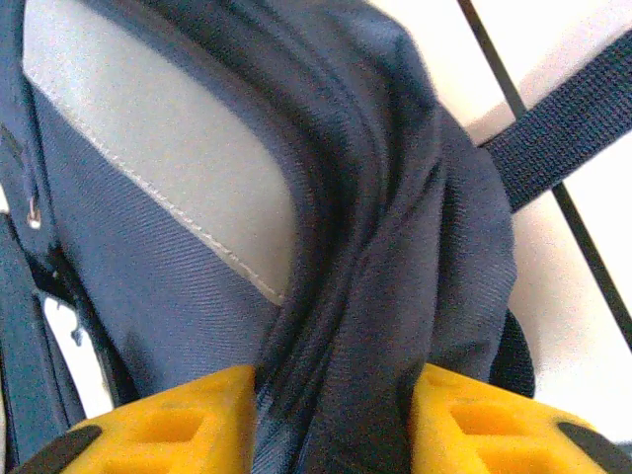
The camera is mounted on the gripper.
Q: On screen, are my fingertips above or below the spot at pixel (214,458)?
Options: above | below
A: above
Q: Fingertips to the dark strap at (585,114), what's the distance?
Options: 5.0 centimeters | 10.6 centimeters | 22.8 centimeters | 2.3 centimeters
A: 10.6 centimeters
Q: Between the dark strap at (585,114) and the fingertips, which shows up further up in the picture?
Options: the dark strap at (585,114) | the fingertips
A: the dark strap at (585,114)
